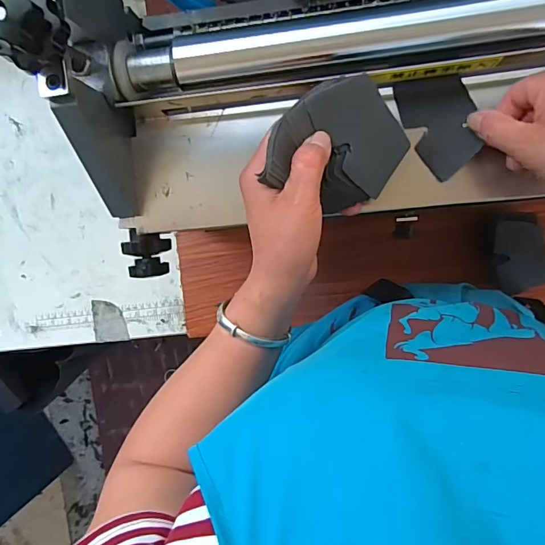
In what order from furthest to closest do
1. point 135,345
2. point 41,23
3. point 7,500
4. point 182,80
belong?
point 135,345 > point 7,500 > point 182,80 > point 41,23

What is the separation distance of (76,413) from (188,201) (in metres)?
1.302

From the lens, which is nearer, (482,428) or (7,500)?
(482,428)

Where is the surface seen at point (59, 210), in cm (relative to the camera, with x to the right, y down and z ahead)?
(-29.5, -8.6, 61.1)

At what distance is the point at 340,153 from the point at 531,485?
231 mm

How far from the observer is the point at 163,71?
34.6cm

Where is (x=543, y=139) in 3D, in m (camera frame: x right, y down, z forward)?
(0.175, -0.086, 0.287)

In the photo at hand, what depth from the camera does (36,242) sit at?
0.616 metres

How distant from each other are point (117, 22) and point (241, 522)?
0.402m

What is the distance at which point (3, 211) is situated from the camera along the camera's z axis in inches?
24.35

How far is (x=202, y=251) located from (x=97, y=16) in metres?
0.302

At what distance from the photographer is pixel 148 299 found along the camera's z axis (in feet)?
1.993

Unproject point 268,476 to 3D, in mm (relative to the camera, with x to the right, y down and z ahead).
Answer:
(-2, 88, 192)

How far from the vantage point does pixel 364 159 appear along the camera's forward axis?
0.325 m

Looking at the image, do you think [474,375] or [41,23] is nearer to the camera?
[474,375]

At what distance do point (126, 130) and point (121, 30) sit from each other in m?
0.093

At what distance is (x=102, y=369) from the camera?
1370 millimetres

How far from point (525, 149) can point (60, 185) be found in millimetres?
556

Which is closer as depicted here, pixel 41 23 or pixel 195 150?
pixel 41 23

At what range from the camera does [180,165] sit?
1.273 feet

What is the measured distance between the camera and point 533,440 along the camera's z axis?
178mm

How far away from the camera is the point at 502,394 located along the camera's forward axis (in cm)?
20.0

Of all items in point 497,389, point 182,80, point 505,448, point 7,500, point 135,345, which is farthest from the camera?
point 135,345
